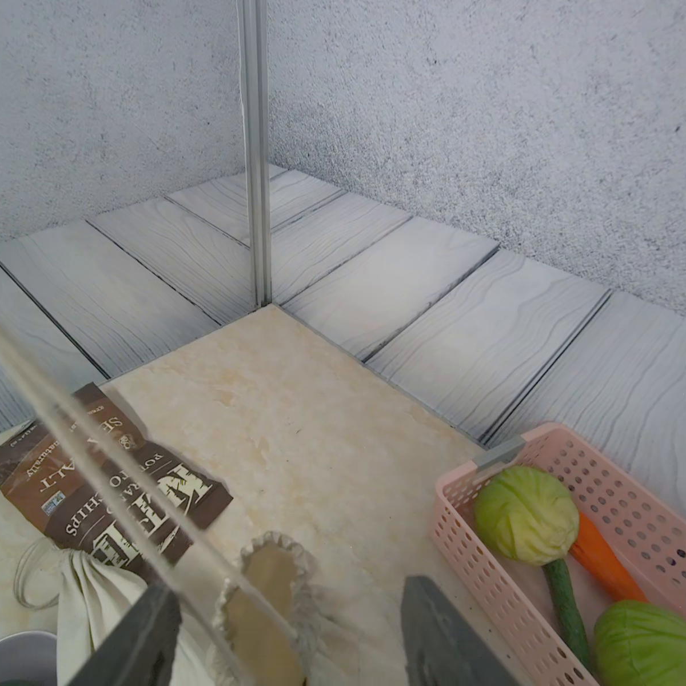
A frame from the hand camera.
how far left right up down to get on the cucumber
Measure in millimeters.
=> right by 265; down by 278
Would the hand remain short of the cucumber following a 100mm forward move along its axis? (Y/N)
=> Y
